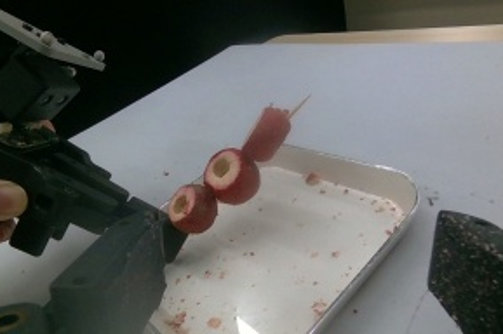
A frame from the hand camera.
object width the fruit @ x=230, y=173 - 3 centimetres.
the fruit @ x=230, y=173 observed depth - 20 centimetres.
